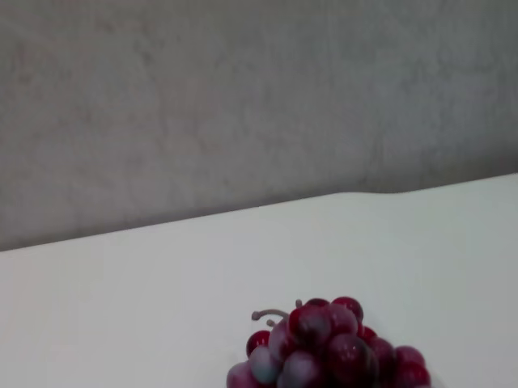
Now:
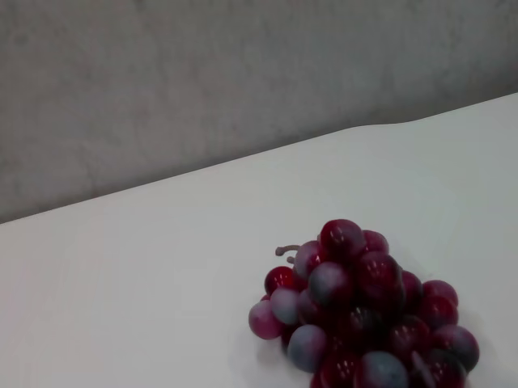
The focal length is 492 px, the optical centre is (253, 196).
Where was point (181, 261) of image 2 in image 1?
[161, 317]
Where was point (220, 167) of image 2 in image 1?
[208, 219]
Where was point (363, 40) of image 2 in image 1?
[358, 112]
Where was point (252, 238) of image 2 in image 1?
[235, 298]
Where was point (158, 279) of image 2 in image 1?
[136, 334]
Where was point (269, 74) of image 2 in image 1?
[266, 135]
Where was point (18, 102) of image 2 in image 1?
[14, 138]
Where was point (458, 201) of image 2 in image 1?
[440, 282]
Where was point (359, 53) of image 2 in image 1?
[353, 124]
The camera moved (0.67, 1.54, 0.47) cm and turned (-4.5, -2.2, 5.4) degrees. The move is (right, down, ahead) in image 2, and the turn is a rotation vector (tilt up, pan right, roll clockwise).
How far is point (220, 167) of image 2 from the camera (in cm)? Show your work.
Same point in image 1: (208, 219)
Lens distortion: small
With the camera's turn undone = (208, 219) rotated by (4.5, 2.2, -5.4) degrees = (228, 184)
Shift in y = 184 - 167 = 17 px
Pixels from centre = 184 - 196 = -12 px
Depth = (focal length × move down - pixels from centre × move ahead) / shift = (492 × 1.54 - (-12) × 0.47) / 17 = (757.68 - (-5.64)) / 17 = 763.32 / 17 = 44.9 cm
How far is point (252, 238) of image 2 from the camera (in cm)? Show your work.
Same point in image 1: (235, 298)
Lens distortion: small
With the camera's turn undone = (235, 298) rotated by (4.5, 2.2, -5.4) degrees = (262, 259)
Shift in y = 259 - 238 = 21 px
Pixels from centre = 259 - 196 = 63 px
Depth = (focal length × move down - pixels from centre × move ahead) / shift = (492 × 1.54 - 63 × 0.47) / 21 = (757.68 - 29.61) / 21 = 728.07 / 21 = 34.7 cm
